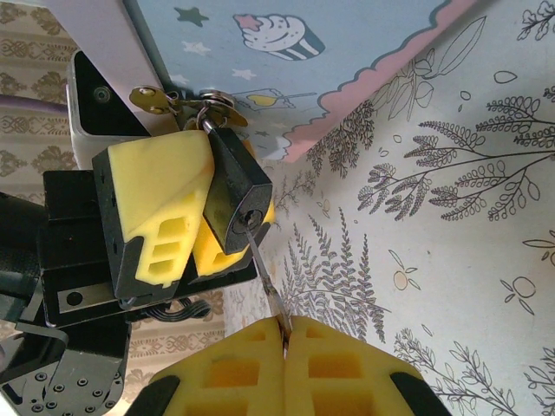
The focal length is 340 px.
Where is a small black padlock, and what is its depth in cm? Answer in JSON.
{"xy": [232, 192], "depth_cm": 10.1}
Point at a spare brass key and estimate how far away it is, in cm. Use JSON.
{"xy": [153, 99], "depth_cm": 10.7}
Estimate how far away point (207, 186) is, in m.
0.108
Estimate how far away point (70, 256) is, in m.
0.146
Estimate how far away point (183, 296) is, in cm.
16.2
